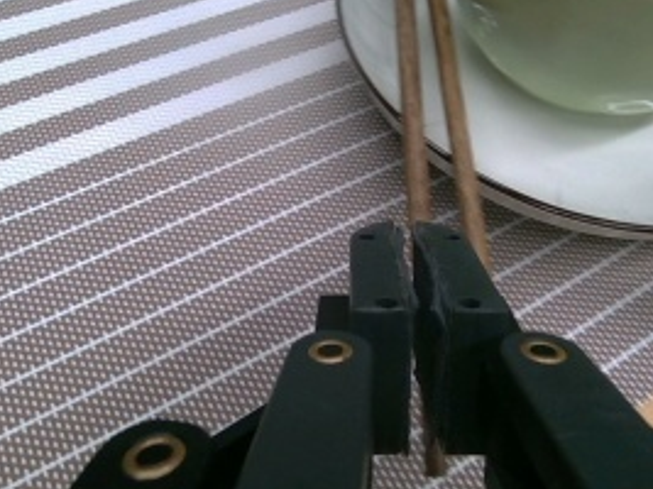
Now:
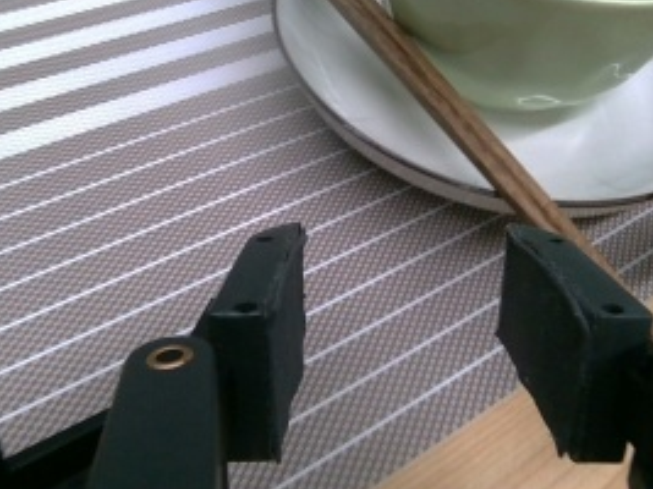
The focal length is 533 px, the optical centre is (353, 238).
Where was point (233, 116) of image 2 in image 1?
[291, 118]
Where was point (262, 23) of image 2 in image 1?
[318, 12]
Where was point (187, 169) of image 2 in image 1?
[245, 180]
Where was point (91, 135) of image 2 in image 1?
[144, 142]
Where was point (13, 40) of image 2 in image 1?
[59, 36]
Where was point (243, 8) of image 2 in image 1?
out of view
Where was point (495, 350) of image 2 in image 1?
hidden
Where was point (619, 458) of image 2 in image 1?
on the gripper
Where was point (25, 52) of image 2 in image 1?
[73, 50]
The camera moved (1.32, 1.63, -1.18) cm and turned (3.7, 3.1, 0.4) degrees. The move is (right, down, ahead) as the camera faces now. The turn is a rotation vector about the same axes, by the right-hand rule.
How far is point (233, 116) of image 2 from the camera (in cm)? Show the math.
Same point in image 1: (291, 118)
Lens distortion: small
With the camera's turn undone = (291, 118) rotated by (-3.7, -3.1, -0.4) degrees = (262, 153)
Parallax in y = 153 - 116 = 37 px
Pixels from centre = 153 - 238 = -85 px
Depth = (focal length * move down - pixels from centre * move ahead) / parallax = (533 * 1.63 - (-85) * (-1.18)) / 37 = (868.79 - 100.3) / 37 = 768.49 / 37 = 20.8 cm
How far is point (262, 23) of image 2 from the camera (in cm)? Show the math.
Same point in image 1: (318, 12)
Lens distortion: small
With the camera's turn undone = (318, 12) rotated by (-3.7, -3.1, -0.4) degrees = (289, 51)
Parallax in y = 51 - 23 = 28 px
Pixels from centre = 51 - 238 = -187 px
Depth = (focal length * move down - pixels from centre * move ahead) / parallax = (533 * 1.63 - (-187) * (-1.18)) / 28 = (868.79 - 220.66) / 28 = 648.13 / 28 = 23.1 cm
